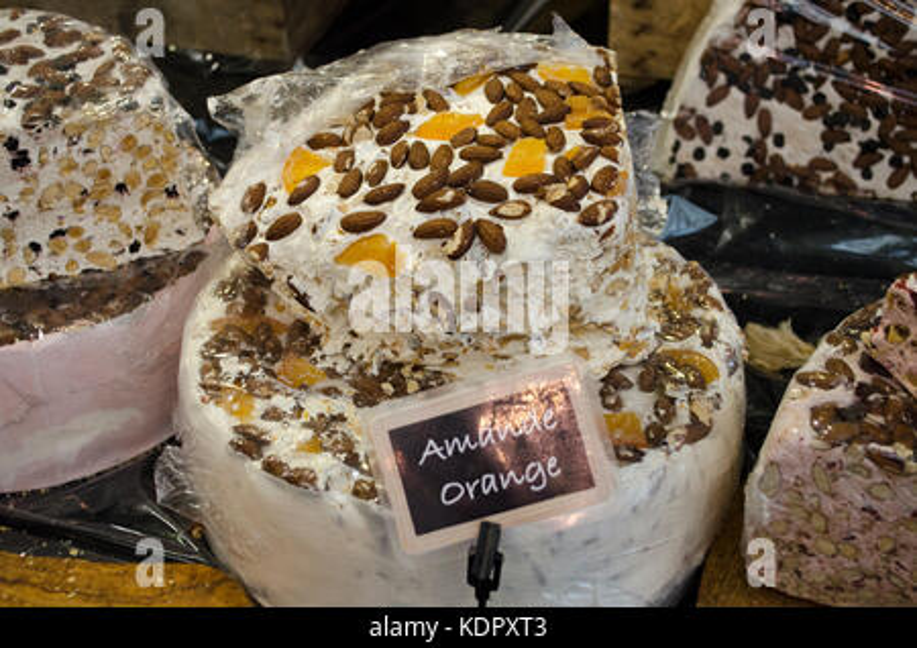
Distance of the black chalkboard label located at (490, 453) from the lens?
~73.1 centimeters
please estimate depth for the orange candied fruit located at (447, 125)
~79.2 centimeters
